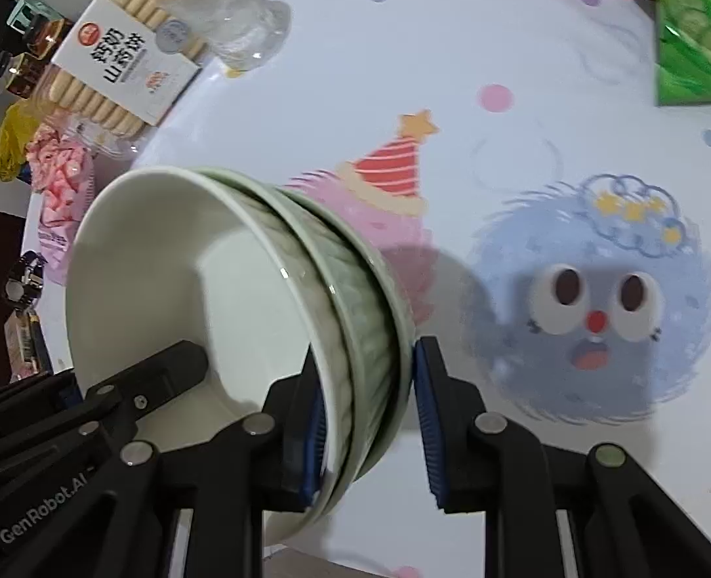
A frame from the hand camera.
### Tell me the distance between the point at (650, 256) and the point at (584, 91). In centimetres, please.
Just about 12.9 centimetres.

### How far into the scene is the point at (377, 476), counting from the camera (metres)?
That's 0.277 metres.

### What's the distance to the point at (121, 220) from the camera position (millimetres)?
118 millimetres from the camera.

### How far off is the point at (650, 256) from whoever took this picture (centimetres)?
The camera is 21.5 centimetres from the point at (650, 256).

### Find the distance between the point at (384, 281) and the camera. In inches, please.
The point at (384, 281) sits about 4.6 inches away.

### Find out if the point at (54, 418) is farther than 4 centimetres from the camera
Yes

